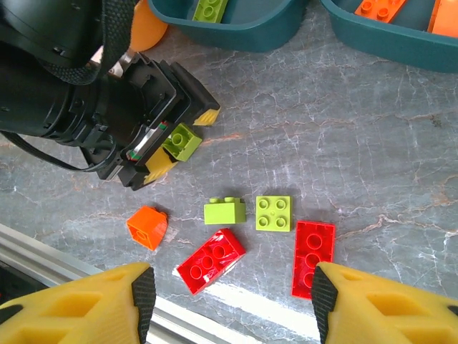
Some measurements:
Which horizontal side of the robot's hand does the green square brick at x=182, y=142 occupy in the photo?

left

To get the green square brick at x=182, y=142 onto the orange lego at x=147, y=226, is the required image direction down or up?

down

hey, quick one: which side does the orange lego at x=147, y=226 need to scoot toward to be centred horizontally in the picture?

right

